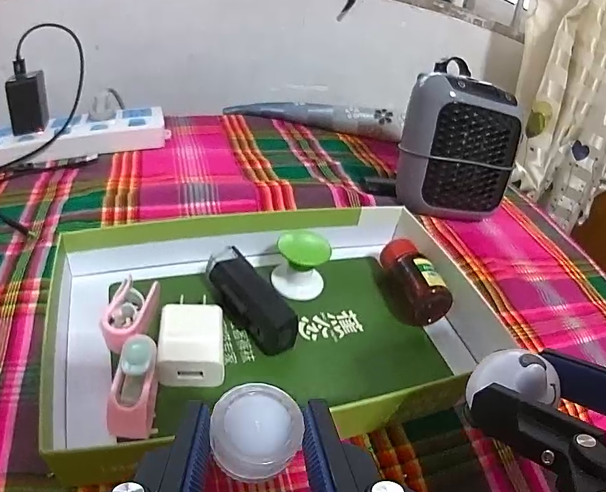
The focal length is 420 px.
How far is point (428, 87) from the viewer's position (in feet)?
1.05

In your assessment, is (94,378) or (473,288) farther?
(473,288)

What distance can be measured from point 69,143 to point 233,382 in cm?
32.5

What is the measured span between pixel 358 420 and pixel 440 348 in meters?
0.10

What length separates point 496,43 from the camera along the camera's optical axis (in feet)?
2.38

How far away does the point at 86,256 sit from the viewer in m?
0.23

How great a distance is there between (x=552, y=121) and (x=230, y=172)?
0.57 metres

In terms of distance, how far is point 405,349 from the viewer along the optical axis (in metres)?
0.24

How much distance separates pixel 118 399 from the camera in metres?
0.16

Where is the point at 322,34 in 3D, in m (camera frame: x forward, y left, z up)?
(0.631, -0.040, 0.352)

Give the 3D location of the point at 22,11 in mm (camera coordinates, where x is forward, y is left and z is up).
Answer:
(447, 391, 371)

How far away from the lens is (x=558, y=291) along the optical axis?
0.33m

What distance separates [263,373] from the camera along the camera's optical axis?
0.21 metres

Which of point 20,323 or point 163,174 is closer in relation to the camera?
point 20,323

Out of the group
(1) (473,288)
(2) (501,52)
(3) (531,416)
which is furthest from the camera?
(2) (501,52)

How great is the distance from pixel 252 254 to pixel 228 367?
3.69 inches

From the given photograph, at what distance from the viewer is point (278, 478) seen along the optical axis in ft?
0.53

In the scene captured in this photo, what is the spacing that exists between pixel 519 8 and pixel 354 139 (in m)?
0.58

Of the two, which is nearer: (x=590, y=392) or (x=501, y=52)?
(x=590, y=392)

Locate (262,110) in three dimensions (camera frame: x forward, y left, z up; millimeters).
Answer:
(530, 49, 180)

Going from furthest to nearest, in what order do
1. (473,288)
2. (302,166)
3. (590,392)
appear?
(302,166) → (473,288) → (590,392)

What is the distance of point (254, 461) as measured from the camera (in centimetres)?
10.3

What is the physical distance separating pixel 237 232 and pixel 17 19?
53.5 centimetres
